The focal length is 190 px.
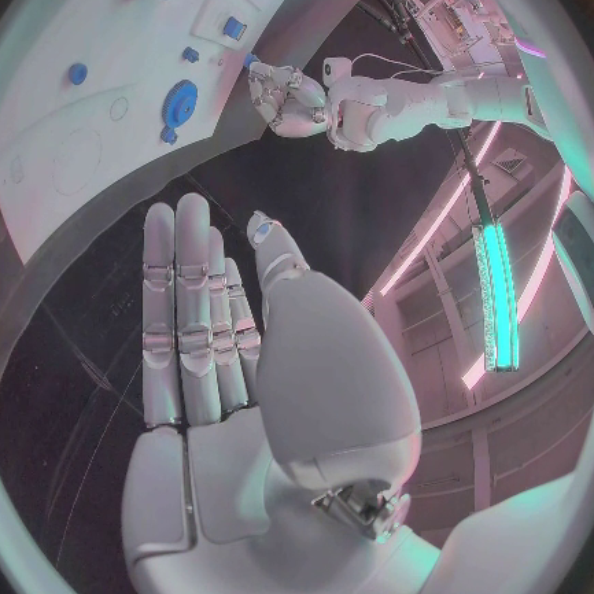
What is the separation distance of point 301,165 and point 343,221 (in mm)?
397

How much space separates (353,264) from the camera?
1322 mm

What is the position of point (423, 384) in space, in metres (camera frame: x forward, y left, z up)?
(2.296, -1.891, -1.038)

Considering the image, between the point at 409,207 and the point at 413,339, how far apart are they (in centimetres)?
203.3

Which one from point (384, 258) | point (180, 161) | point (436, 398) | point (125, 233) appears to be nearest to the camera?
point (180, 161)

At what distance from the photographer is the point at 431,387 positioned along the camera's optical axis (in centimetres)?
220.9

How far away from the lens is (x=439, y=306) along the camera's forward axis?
234.0 cm

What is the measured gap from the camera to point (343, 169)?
988 mm

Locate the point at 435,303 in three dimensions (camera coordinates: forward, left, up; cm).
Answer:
(240.2, -212.5, -8.7)

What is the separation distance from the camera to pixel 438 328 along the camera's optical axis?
92.09 inches

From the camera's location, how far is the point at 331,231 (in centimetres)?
118.6

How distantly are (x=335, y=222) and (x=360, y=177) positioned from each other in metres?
0.28

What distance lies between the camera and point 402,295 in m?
2.88

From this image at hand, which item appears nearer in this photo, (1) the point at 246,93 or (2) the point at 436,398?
(1) the point at 246,93

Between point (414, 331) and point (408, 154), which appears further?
point (414, 331)

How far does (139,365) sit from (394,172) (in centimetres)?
158.4

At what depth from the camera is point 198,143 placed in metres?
0.31

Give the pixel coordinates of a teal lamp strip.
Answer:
(491, 288)
